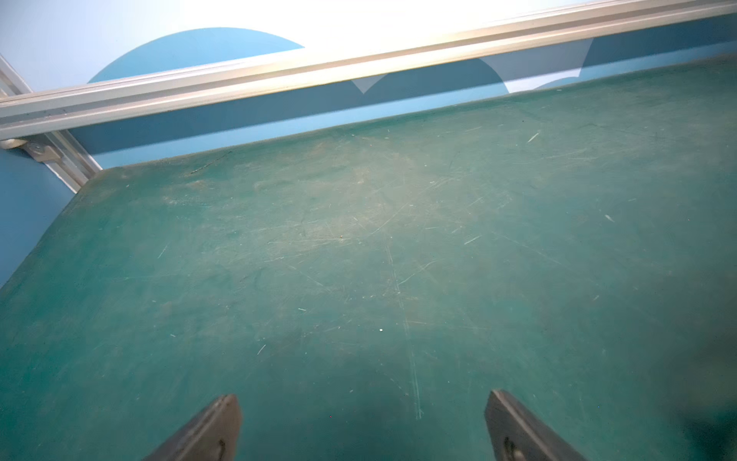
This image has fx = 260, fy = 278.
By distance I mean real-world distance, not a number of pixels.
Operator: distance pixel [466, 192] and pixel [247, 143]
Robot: 0.283 meters.
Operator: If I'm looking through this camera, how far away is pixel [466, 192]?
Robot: 0.249 meters.
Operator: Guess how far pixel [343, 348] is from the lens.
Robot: 0.170 meters.
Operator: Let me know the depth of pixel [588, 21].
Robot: 0.305 meters.
